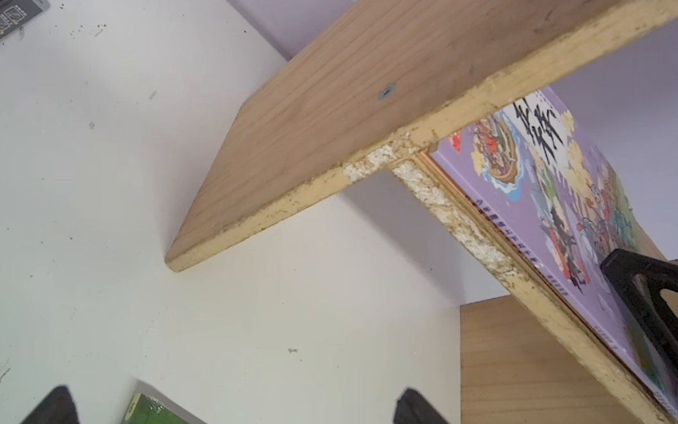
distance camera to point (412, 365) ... 52.6 cm
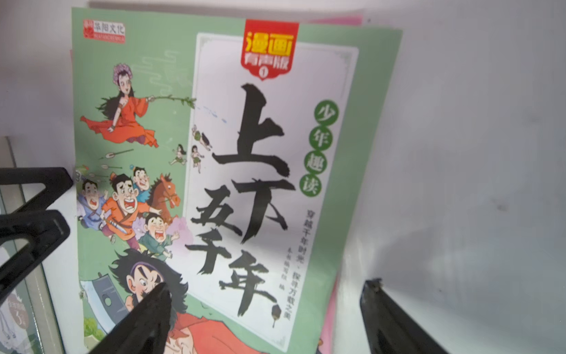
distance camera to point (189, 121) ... 11.3 cm
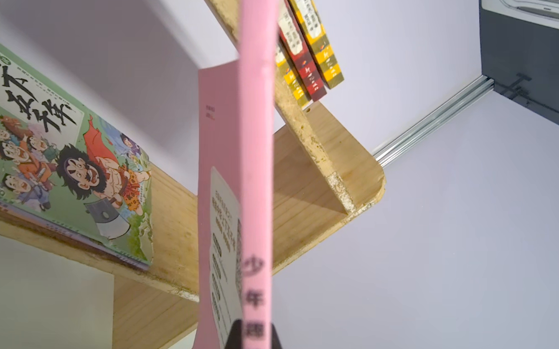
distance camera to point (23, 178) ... 19.9 cm
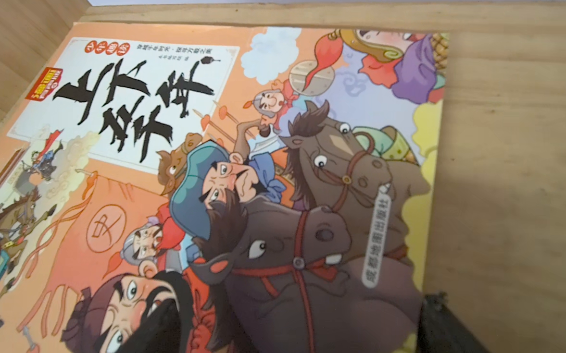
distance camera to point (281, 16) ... 16.8 cm
